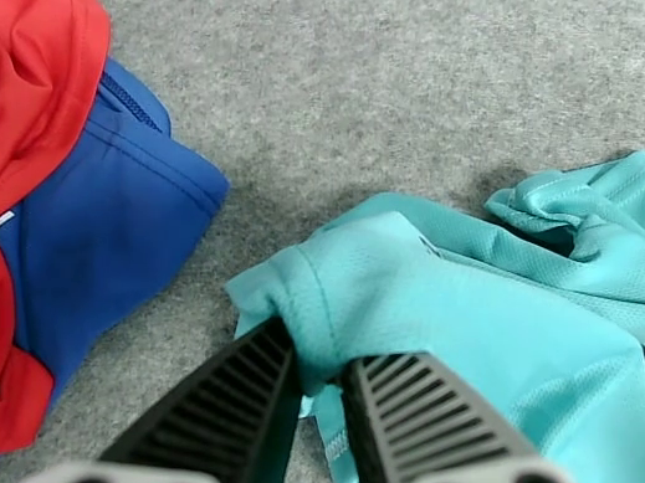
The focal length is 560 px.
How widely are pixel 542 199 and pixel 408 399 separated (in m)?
0.157

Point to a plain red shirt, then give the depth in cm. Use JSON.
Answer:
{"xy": [13, 78], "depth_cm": 25.4}

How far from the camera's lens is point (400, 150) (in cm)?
26.8

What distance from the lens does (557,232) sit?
0.713ft

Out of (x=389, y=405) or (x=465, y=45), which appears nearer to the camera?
(x=389, y=405)

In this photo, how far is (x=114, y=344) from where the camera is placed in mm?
236

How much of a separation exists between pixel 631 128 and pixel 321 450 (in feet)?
0.697

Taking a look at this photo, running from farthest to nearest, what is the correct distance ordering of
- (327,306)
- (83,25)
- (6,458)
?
(83,25)
(6,458)
(327,306)

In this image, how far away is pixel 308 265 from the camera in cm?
12.2

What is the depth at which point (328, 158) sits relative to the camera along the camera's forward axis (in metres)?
0.267

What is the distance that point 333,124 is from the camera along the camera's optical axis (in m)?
0.274

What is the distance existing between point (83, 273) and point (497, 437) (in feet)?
0.650

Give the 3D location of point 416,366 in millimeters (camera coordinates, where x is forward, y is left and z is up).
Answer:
(102, -17, -23)

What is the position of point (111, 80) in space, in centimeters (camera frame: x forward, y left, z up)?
(27.4, 10.1, 7.8)

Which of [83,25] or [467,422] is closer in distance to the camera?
[467,422]

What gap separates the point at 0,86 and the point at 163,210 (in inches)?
3.55

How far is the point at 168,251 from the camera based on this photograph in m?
0.241

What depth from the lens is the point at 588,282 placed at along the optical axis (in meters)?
0.197
